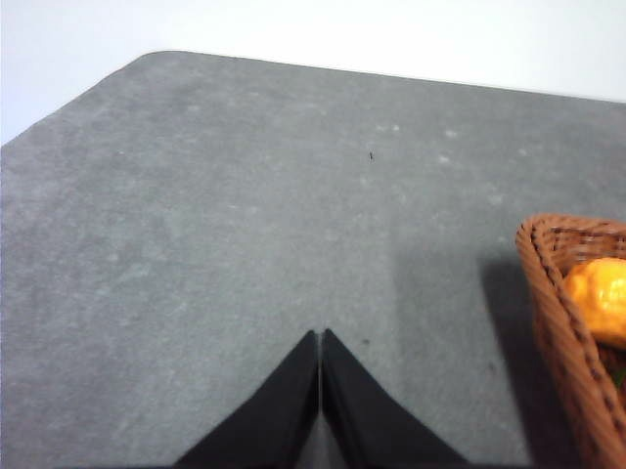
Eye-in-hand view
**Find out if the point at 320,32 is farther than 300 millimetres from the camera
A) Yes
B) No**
A) Yes

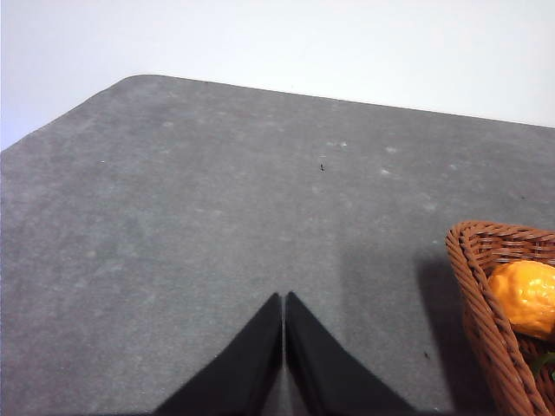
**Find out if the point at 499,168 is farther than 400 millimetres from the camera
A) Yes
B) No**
A) Yes

